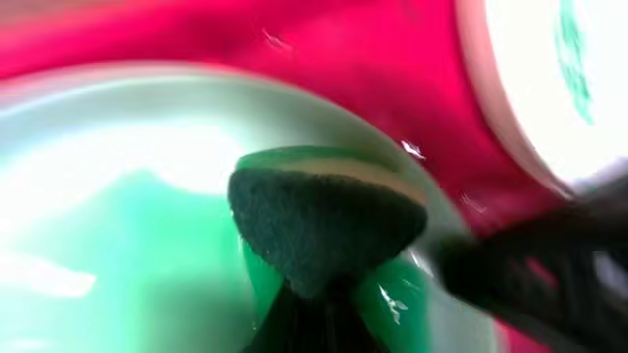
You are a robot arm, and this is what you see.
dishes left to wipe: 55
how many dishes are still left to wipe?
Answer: There are 55 dishes left to wipe.
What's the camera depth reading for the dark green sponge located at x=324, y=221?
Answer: The range from the camera to the dark green sponge located at x=324, y=221 is 7.9 cm.
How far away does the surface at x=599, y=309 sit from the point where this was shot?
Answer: Looking through the camera, the surface at x=599, y=309 is about 8.5 cm away.
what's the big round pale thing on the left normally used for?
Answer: serving or holding food
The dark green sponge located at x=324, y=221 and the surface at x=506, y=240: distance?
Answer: In the real scene, the dark green sponge located at x=324, y=221 and the surface at x=506, y=240 are separated by 5.3 cm, point to point.
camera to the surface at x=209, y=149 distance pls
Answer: The distance between the lens and the surface at x=209, y=149 is 8.7 cm.
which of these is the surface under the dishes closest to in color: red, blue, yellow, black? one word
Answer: Red
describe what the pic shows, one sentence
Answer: A blurry close-up of a dark green and tan sponge-like piece held over a pale, shiny dish with green on it, on a glossy red surface with part of another white dish at the top right.
